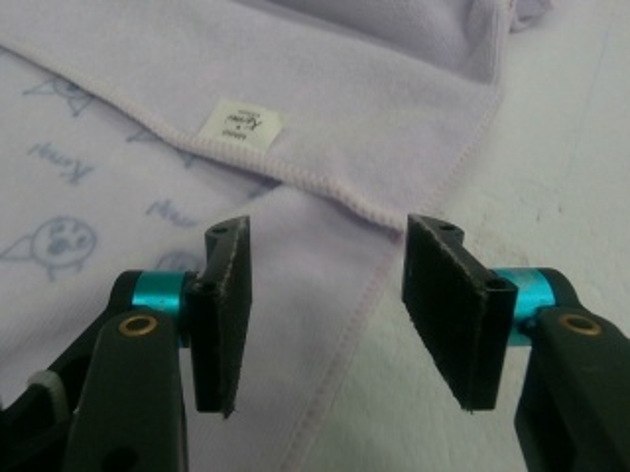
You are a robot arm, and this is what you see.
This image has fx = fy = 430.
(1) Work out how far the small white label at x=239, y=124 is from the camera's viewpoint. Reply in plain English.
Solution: Roughly 16.4 cm from the viewpoint.
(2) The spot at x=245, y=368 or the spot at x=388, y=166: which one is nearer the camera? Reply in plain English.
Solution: The spot at x=245, y=368 is closest.
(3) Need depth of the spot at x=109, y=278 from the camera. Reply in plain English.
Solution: Depth: 11.0 cm.
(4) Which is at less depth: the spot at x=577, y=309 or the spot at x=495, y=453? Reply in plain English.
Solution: It's the spot at x=577, y=309.
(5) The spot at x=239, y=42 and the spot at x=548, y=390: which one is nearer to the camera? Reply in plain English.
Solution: The spot at x=548, y=390, I think.
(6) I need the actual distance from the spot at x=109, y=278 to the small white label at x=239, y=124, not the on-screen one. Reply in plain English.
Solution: ~8.1 cm
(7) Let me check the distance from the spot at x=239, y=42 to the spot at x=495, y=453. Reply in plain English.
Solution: 18.8 cm or so.
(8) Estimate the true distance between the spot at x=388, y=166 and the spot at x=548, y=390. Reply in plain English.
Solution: Looks like 10.0 cm.
